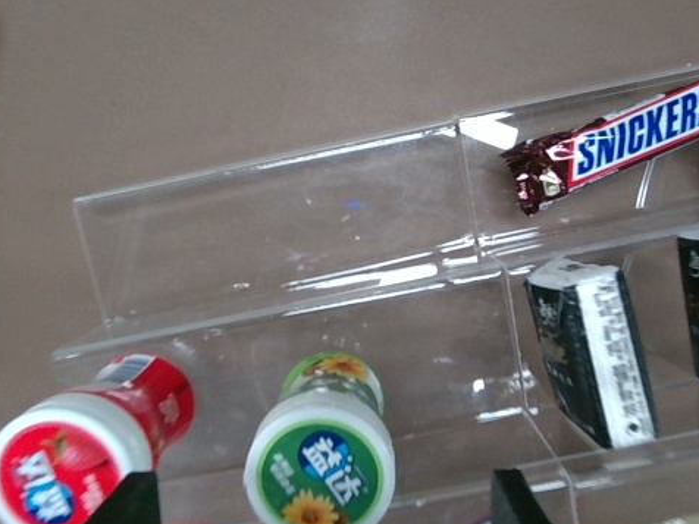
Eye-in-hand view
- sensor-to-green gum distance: 19.9 centimetres.
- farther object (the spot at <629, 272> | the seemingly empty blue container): No seemingly empty blue container in view.
